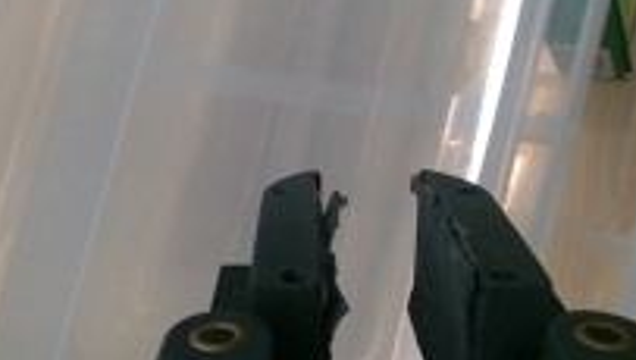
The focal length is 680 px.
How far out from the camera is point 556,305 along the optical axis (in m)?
0.079

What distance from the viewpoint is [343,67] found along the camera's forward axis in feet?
1.082

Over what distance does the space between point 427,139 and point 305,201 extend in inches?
7.94

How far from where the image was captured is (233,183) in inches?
13.65

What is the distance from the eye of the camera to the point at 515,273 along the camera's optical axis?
80 millimetres

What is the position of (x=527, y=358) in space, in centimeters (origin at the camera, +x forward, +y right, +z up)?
(8.0, 2.5, -2.1)

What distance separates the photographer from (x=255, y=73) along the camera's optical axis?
1.158 feet

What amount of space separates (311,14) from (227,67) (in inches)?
2.11

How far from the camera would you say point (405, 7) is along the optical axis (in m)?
0.319

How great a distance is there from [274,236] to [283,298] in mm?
14

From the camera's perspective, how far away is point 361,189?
1.027ft

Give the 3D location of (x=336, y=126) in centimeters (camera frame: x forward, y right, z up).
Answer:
(32.5, 0.9, 2.5)

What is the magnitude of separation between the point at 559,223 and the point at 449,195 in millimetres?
188

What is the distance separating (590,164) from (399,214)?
8.1 centimetres

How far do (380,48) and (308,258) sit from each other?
0.248 m

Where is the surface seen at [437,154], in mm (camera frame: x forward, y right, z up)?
(299, 52, 11)

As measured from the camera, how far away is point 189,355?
6.9 cm

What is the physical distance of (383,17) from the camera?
32.4cm
